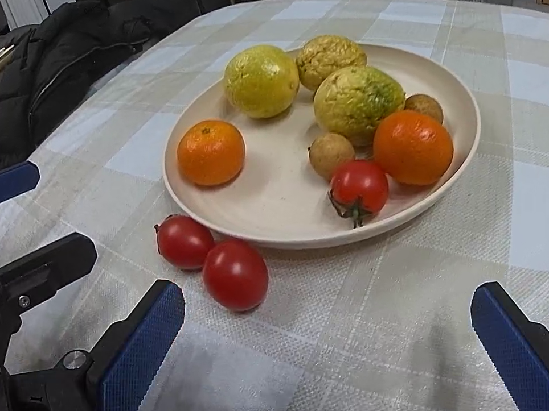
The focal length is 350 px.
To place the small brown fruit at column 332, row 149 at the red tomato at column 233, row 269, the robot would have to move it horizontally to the left in the image.
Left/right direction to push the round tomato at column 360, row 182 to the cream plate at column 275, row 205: left.
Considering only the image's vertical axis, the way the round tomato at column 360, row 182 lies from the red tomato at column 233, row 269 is up.
